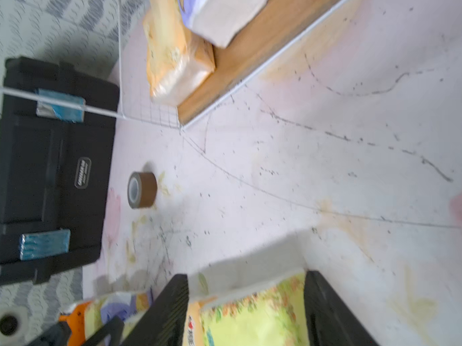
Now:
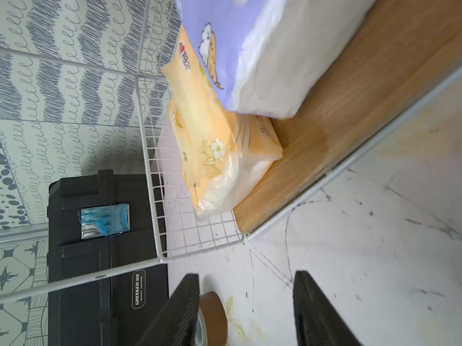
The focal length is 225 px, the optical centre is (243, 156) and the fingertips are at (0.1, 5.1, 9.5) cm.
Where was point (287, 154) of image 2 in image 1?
[216, 70]
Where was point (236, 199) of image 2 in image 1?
[181, 93]
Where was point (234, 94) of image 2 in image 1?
[190, 18]
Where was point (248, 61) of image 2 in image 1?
[200, 2]
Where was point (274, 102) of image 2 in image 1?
[213, 32]
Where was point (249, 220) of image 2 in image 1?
[187, 114]
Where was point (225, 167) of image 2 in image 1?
[177, 64]
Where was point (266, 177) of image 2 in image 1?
[203, 84]
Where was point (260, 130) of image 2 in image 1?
[204, 50]
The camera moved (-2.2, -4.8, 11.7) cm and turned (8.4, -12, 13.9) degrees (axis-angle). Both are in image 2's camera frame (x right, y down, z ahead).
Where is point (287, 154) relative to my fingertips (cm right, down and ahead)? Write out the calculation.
In image 1: (216, 70)
Lens distortion: small, but non-square pixels can throw off triangulation
Estimated depth ≈ 15.5 cm
Right of the camera = (x - centre x) * depth / focal length = (287 - 243) * 15.5 / 225 = 3.0 cm
Down from the camera = (y - centre y) * depth / focal length = (154 - 156) * 15.5 / 225 = -0.1 cm
From the fingertips = (right, down, depth) - fingertips = (3.0, -0.1, 15.5) - (0.1, 5.1, 9.5) = (2.9, -5.2, 6.0) cm
Would closing now pinch that exact spot? no
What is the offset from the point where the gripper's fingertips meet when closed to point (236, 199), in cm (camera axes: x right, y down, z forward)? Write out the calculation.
In image 1: (181, 93)
Lens distortion: small, but non-square pixels can throw off triangulation
Estimated depth ≈ 17.3 cm
Right of the camera ≈ -0.6 cm
Down from the camera ≈ 3.1 cm
From the fingertips = (right, down, depth) - fingertips = (-0.6, 3.1, 17.3) - (0.1, 5.1, 9.5) = (-0.7, -2.0, 7.8) cm
Would closing now pinch that exact spot? no
